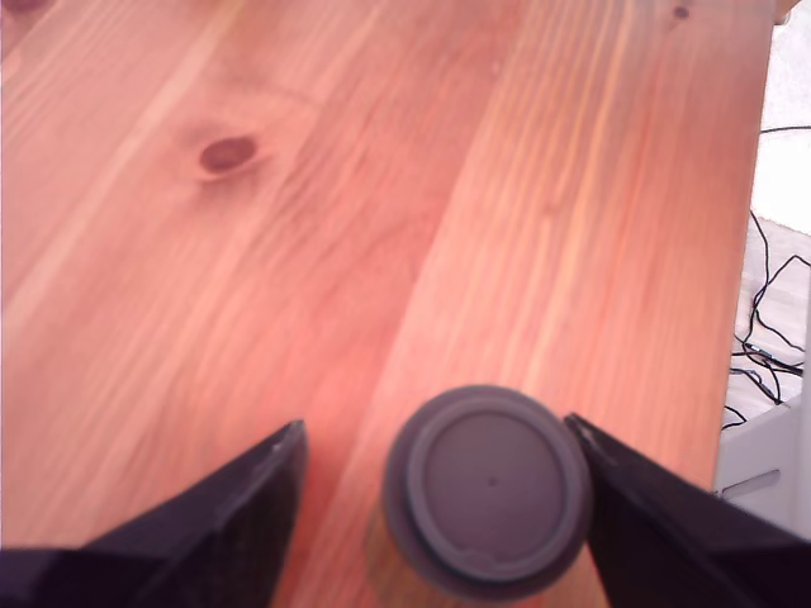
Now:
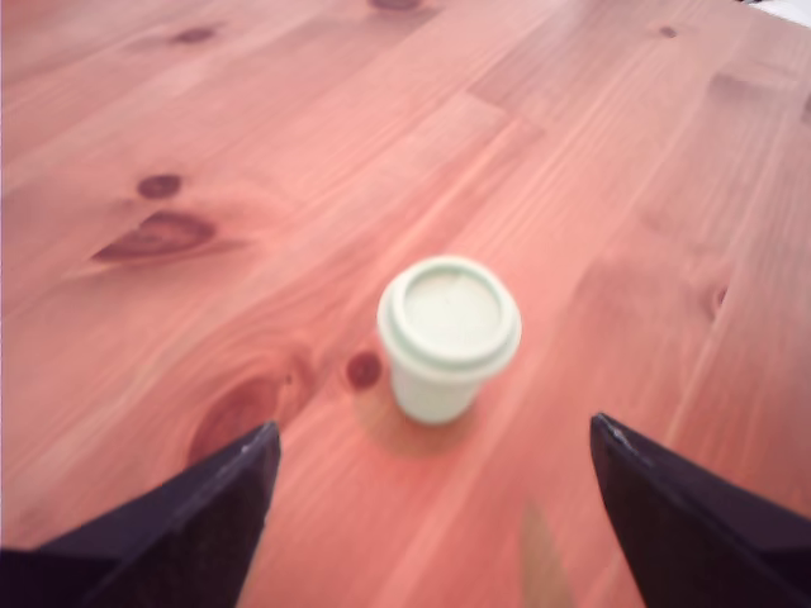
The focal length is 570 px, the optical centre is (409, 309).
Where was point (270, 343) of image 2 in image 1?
out of view
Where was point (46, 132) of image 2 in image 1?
out of view
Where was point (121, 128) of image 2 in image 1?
out of view
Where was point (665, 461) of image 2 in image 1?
on the gripper
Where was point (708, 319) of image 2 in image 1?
out of view
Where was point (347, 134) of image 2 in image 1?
out of view
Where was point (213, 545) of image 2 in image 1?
on the gripper
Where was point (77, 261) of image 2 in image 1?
out of view
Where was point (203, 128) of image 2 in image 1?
out of view
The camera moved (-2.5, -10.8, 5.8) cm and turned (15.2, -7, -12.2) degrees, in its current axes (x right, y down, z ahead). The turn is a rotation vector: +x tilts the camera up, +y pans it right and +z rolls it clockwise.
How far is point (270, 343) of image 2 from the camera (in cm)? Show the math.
In image 1: out of view, so can't triangulate
Depth by eye ≈ 17.9 cm
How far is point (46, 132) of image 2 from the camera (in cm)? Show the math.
In image 1: out of view, so can't triangulate
Depth by eye ≈ 22.7 cm
